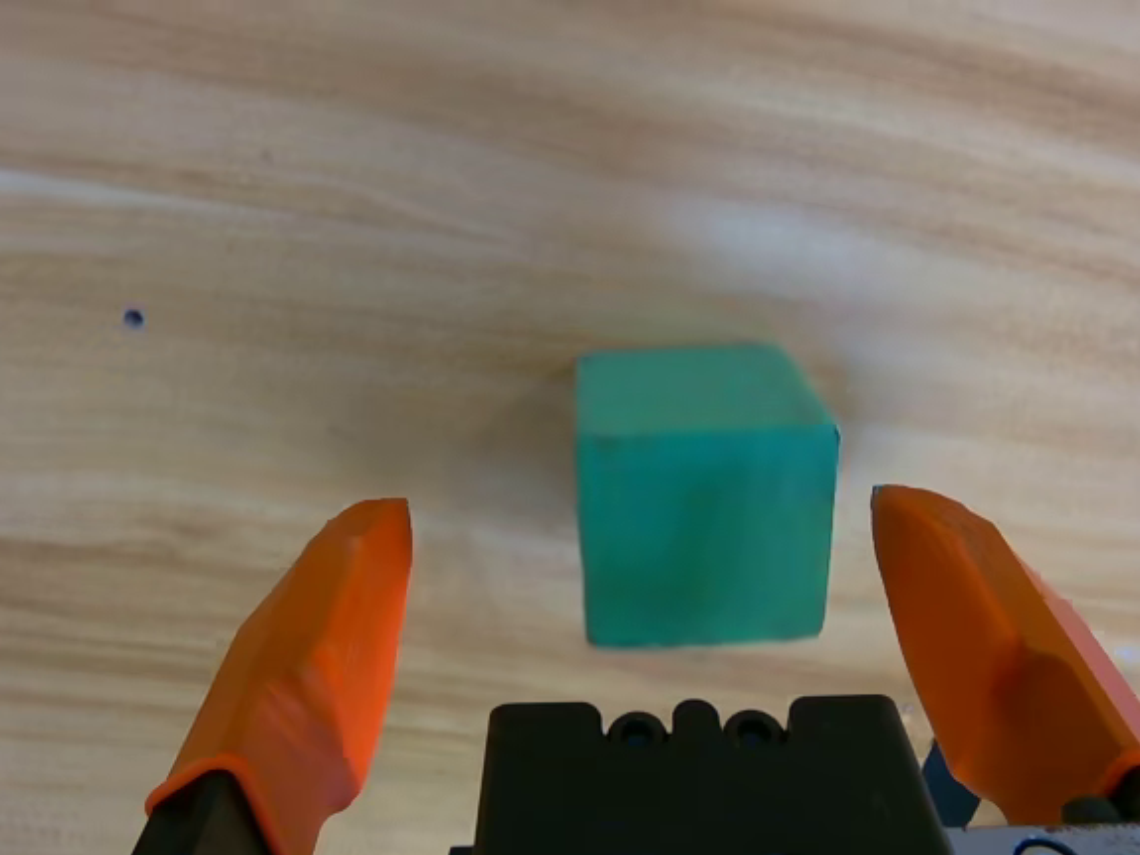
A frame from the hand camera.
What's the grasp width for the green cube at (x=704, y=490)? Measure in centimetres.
4.0 centimetres.
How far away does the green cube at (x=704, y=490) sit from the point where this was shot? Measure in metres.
0.119 metres.
